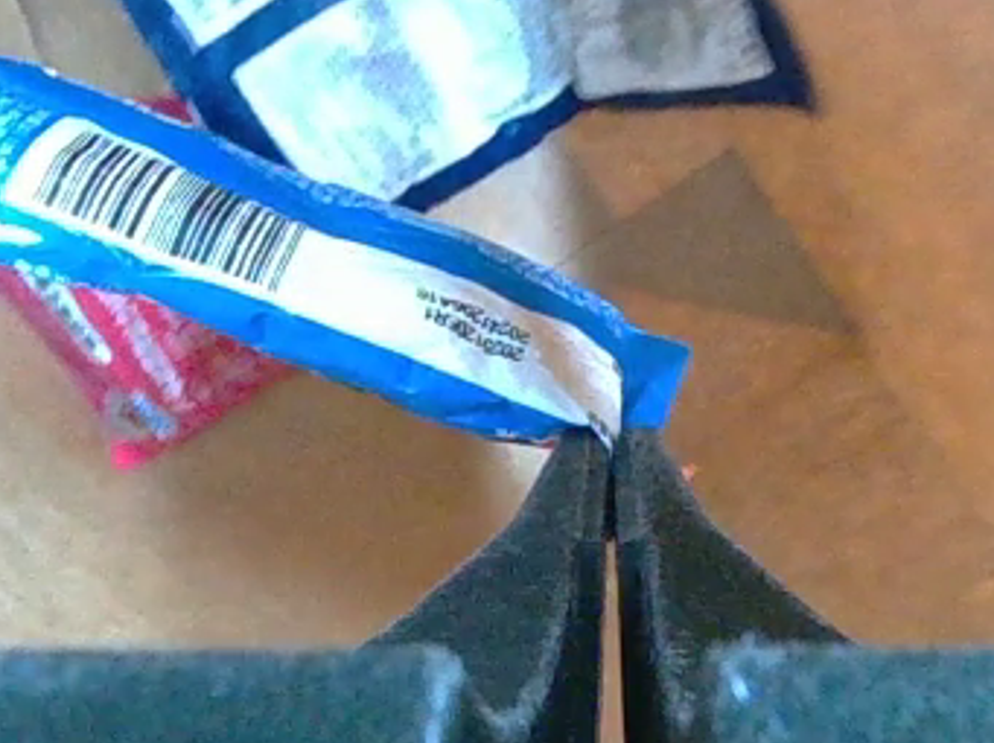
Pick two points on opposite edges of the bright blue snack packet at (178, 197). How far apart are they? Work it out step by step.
Real size: about 2.2 cm
Opposite edges: (143, 295), (202, 131)
Size in pixels = sqrt((202 - 143)^2 + (295 - 131)^2) = 174 px
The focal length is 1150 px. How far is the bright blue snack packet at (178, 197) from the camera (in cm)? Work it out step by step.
Depth = focal length * real size / size in pixels = 1150 * 2.2 / 174 = 14.5 cm
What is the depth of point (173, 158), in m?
0.136
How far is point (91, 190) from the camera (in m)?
0.131
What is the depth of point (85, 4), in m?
0.323
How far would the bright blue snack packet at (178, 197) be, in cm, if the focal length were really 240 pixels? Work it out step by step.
Depth = focal length * real size / size in pixels = 240 * 2.2 / 174 = 3.0 cm
